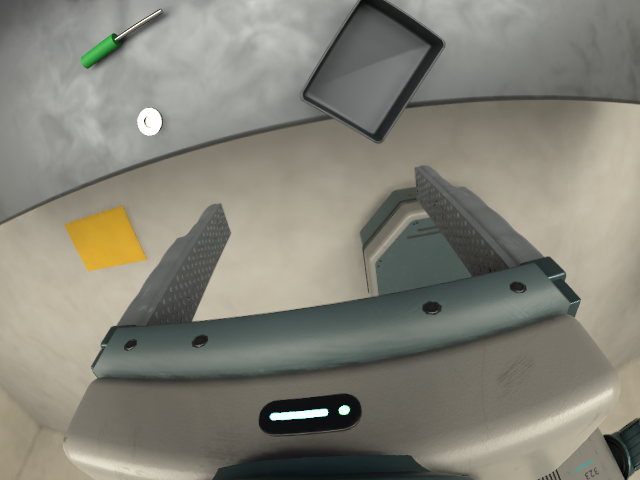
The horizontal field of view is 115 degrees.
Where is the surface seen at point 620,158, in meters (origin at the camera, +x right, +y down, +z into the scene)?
(1.668, -0.452, 1.167)

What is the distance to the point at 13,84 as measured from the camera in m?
0.31

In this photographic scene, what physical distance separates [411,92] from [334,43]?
0.357 feet

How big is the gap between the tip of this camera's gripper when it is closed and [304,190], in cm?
107.8

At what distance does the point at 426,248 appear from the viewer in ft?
3.64

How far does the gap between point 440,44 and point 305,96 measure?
0.573 feet

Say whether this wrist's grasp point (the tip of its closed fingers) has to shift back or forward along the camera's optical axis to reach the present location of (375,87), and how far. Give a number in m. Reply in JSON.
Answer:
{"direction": "forward", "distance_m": 0.150}

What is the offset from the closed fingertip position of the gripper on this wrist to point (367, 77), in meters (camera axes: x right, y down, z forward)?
(0.058, -0.172, 0.144)

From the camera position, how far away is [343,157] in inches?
47.43

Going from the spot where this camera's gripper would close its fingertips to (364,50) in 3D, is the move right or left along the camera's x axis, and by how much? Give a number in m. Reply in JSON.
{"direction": "right", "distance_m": 0.054}

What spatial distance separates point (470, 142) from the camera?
1.17 m

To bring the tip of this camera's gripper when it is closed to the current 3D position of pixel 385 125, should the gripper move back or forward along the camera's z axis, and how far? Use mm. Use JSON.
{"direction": "forward", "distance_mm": 155}

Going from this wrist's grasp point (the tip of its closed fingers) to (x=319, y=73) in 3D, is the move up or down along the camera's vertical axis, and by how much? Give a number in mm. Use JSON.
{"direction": "up", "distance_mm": 175}

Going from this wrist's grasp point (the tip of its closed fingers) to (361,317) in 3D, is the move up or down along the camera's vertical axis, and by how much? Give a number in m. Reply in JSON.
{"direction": "down", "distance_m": 0.044}

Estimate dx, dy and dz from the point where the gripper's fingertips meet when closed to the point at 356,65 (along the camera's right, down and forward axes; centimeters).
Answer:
(4.4, -18.5, 13.7)

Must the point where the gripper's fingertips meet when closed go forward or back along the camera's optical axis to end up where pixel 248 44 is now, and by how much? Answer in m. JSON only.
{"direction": "forward", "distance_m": 0.123}

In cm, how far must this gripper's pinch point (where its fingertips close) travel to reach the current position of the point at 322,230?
115.2

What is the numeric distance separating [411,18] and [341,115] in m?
0.15

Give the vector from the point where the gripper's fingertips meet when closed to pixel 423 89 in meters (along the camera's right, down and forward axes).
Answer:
(0.132, -0.166, 0.154)

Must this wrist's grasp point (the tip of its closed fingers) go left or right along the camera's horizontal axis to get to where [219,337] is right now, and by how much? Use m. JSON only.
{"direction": "left", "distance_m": 0.025}
